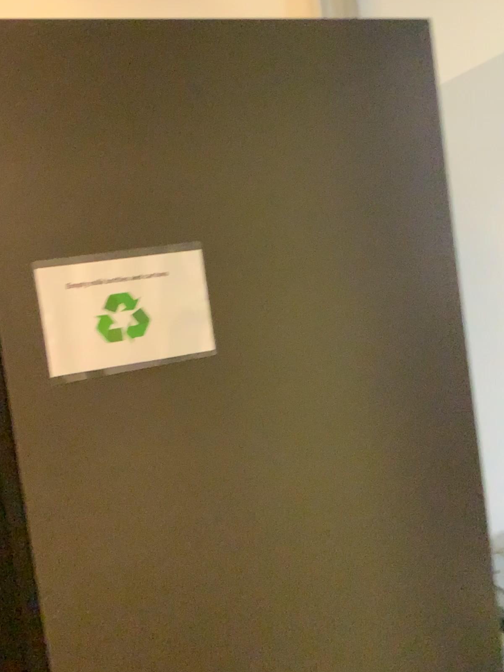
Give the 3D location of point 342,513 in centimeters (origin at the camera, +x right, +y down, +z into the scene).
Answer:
(13, 25, 96)

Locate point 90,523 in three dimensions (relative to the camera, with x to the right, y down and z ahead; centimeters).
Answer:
(-20, 23, 84)

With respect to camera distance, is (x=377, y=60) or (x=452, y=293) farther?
(x=452, y=293)

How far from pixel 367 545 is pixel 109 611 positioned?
371mm

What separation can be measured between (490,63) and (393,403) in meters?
1.19

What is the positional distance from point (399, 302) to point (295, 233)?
191 millimetres

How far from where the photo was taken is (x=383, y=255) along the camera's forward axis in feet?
3.19

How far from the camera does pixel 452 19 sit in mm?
1693

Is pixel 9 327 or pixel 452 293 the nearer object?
pixel 9 327

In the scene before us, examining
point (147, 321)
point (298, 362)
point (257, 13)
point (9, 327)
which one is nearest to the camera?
point (9, 327)

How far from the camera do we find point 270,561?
0.93 m

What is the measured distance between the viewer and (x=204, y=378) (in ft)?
2.91

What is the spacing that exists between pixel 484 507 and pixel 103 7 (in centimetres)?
149

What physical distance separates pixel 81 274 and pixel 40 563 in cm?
36

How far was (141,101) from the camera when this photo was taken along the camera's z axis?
844 millimetres

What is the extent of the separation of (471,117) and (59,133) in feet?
4.14

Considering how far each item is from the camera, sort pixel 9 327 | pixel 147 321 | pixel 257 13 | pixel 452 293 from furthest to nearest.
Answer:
1. pixel 257 13
2. pixel 452 293
3. pixel 147 321
4. pixel 9 327

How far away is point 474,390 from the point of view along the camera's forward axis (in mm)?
1751

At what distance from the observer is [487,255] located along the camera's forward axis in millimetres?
1753

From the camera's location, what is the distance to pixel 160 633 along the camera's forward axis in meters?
0.88

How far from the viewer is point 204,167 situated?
2.87 ft

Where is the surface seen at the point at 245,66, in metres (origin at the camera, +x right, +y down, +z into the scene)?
(-0.01, -0.36, 0.89)

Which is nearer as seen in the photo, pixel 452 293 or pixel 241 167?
pixel 241 167
